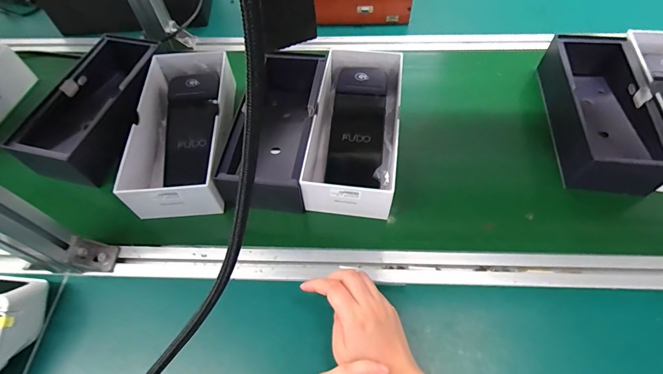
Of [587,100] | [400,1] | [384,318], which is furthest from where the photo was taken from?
[400,1]

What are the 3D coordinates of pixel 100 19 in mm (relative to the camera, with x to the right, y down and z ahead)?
(-515, -372, 792)

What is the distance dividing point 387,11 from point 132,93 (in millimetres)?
493

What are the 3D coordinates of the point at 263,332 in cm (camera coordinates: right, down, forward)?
(-7.9, 17.1, 41.7)

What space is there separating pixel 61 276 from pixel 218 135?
27.1 cm

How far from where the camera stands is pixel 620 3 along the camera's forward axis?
1.044 metres

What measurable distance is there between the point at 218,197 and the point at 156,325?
17.0cm

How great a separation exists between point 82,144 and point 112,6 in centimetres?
44.5

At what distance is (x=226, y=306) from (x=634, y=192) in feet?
1.869

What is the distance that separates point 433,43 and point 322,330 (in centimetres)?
56.9

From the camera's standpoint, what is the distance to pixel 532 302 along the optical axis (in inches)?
16.72

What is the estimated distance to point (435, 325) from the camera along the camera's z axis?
1.370 feet

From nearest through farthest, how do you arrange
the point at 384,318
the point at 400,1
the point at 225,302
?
the point at 384,318 < the point at 225,302 < the point at 400,1

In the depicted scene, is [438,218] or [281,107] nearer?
[281,107]

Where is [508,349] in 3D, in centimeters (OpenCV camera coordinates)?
(19.9, 18.3, 39.9)

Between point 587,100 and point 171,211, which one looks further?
point 587,100

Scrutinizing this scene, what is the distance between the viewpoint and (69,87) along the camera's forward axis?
56.5cm

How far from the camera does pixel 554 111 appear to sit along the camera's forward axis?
565 mm

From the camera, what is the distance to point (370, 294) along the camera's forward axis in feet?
1.249

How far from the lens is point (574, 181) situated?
0.497 meters

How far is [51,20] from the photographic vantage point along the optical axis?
79.2 cm

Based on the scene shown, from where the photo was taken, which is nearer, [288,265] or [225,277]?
[225,277]

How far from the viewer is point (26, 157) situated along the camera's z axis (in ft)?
1.558
